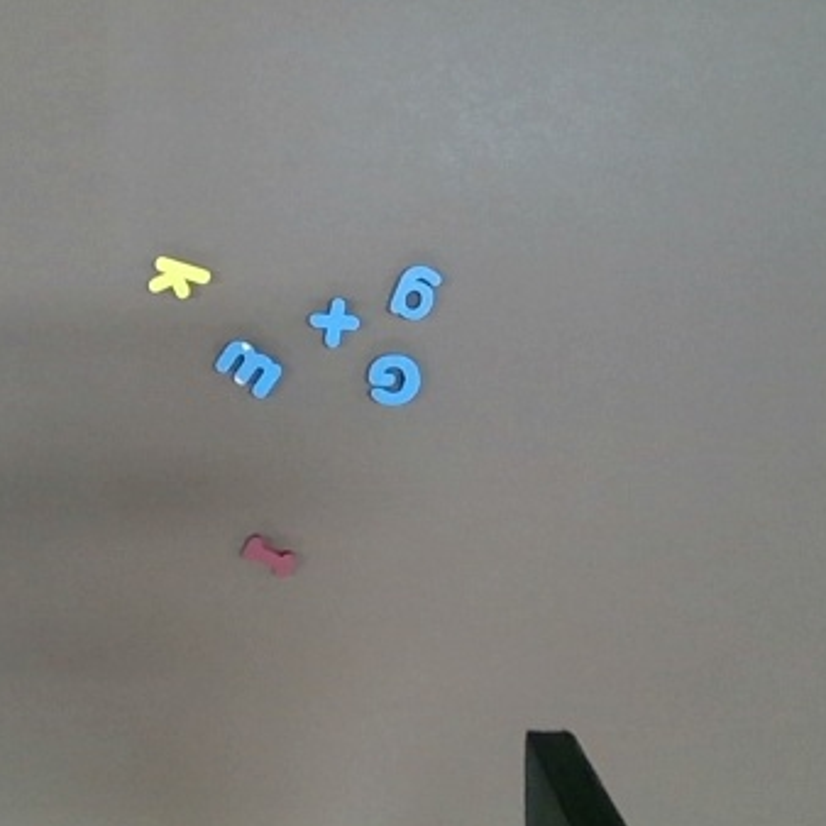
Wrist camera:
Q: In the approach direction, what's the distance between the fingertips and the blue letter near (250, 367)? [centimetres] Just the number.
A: 42.2
